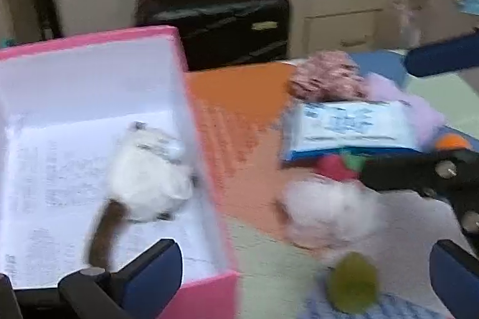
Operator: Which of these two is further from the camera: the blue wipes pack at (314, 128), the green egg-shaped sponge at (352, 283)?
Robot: The blue wipes pack.
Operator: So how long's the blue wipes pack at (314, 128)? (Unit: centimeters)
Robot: Around 13 cm.
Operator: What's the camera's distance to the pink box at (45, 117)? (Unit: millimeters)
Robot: Around 456 mm.
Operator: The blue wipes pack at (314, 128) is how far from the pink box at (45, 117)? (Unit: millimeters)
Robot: Around 295 mm.
